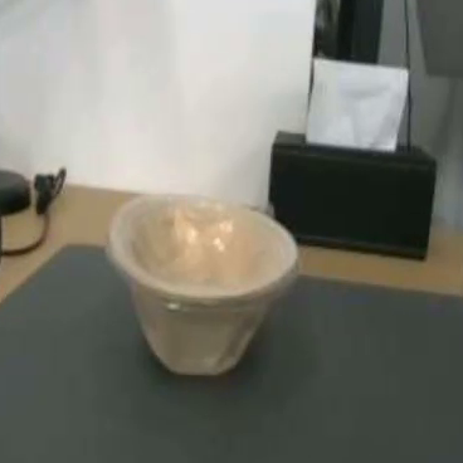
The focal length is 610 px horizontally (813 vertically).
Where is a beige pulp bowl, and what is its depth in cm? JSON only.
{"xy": [206, 264], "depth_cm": 56.1}
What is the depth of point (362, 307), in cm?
59.8
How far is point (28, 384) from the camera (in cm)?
44.7
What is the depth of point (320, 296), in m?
0.620
